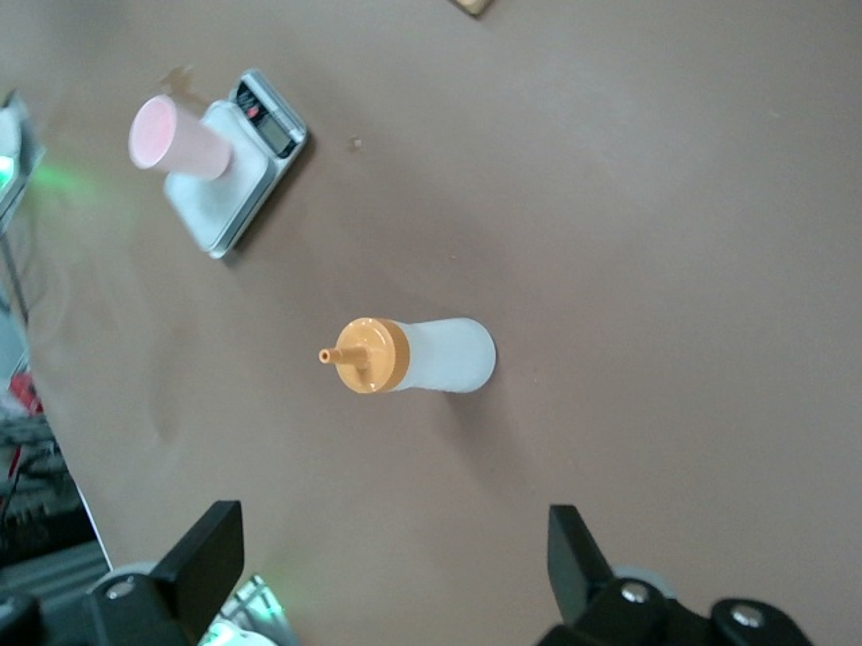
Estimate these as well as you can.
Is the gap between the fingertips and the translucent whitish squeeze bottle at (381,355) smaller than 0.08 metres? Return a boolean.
false
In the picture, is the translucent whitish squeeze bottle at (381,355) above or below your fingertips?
above
